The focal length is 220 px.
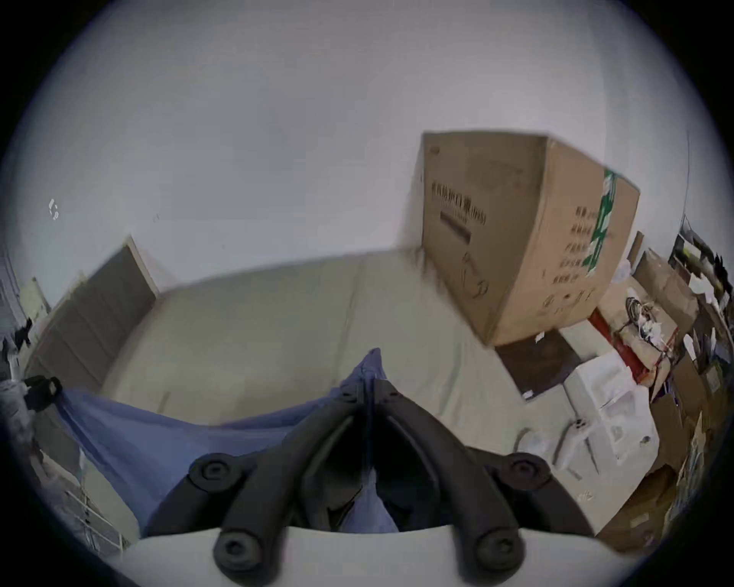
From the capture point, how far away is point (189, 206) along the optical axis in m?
0.685

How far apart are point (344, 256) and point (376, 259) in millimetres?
148

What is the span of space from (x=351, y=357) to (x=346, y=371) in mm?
40

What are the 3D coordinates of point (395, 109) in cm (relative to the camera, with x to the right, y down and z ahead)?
(10.5, -67.6, 60.4)

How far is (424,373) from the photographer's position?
465 mm

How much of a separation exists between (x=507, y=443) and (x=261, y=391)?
55.7 cm

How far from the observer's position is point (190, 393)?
1.406 feet

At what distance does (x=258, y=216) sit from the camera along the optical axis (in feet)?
2.581

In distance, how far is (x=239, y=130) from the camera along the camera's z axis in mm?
563

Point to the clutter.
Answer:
(644, 357)

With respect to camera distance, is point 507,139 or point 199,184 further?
point 199,184

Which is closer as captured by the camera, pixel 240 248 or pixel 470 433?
pixel 470 433

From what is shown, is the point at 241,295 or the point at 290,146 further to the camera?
the point at 241,295

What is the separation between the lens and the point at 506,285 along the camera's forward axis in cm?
39.0

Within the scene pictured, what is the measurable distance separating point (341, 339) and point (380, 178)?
2.037 feet

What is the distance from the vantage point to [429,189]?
0.727 meters

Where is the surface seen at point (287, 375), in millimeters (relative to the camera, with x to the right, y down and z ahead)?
(-193, 200, 485)

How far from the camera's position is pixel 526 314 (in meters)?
0.436
